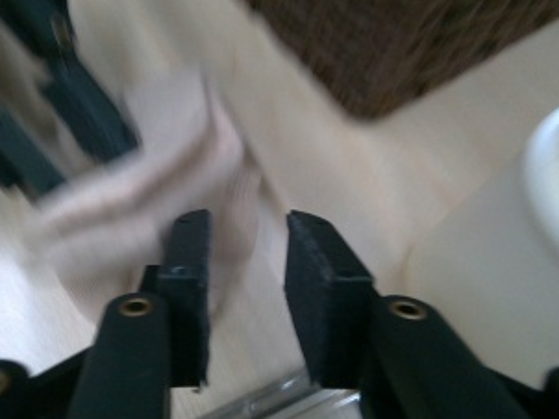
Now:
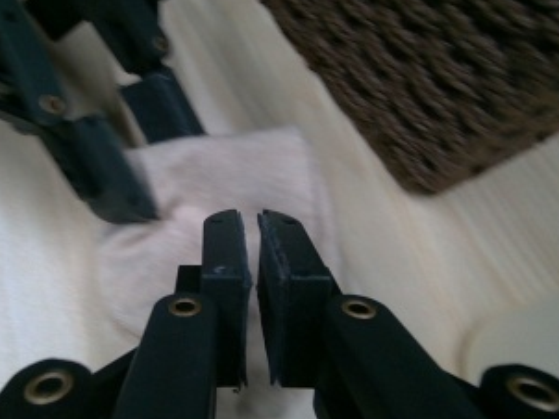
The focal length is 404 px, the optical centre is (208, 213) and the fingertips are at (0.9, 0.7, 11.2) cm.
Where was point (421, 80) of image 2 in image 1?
[336, 3]
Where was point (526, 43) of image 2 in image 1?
out of view
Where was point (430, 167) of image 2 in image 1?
[362, 91]
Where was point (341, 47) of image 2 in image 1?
out of view
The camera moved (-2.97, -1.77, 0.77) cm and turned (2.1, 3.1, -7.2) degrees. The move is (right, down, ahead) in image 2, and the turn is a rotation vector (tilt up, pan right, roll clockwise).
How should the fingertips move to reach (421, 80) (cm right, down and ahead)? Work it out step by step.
In image 1: (336, 3)
Lens distortion: small
Corrected for the turn = (336, 3) rotated by (-2.1, -3.1, 7.2) degrees = (334, 40)
Disparity in x = 334 - 421 = -87 px
Pixels from centre = 334 - 208 = 126 px
Depth = (focal length * move right - pixels from centre * move ahead) / disparity = (404 * (-2.97) - 126 * 0.77) / (-87) = (-1199.88 - 97.02) / (-87) = -1296.9 / (-87) = 14.9 cm
Right of the camera = (x - centre x) * depth / focal length = (421 - 208) * 14.9 / 404 = 7.9 cm
Down from the camera = (y - centre y) * depth / focal length = (80 - 213) * 14.9 / 404 = -4.9 cm
From the fingertips = (right, down, depth) - fingertips = (7.9, -4.9, 14.9) - (0.9, 0.7, 11.2) = (7.0, -5.6, 3.7) cm
Between the fingers? no
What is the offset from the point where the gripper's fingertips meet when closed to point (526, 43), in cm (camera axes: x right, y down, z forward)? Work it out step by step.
In image 1: out of view, so can't triangulate
Estimated depth ~ 11.3 cm
Right of the camera = (x - centre x) * depth / focal length = (526 - 208) * 11.3 / 404 = 8.9 cm
Down from the camera = (y - centre y) * depth / focal length = (43 - 213) * 11.3 / 404 = -4.8 cm
From the fingertips = (right, down, depth) - fingertips = (8.9, -4.8, 11.3) - (0.9, 0.7, 11.2) = (8.0, -5.5, 0.1) cm
Between the fingers? no
